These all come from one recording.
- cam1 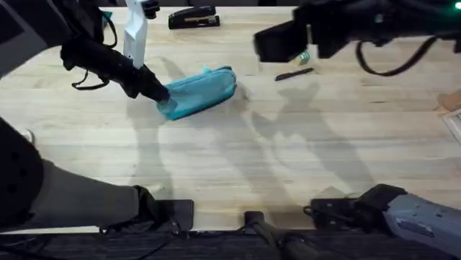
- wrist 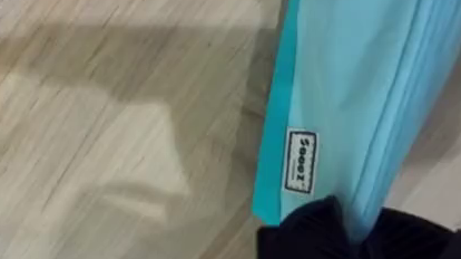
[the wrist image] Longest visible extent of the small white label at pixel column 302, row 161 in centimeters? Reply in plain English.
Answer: Roughly 3.0 centimetres at its longest.
